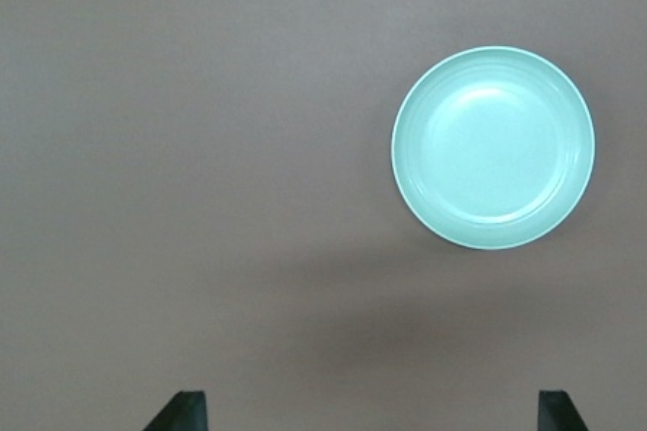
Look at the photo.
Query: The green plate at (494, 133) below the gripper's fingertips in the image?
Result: no
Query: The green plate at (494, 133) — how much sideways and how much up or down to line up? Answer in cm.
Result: 9.4 centimetres to the right, 8.5 centimetres up
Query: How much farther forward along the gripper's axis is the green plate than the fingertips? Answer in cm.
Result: 40.4 centimetres
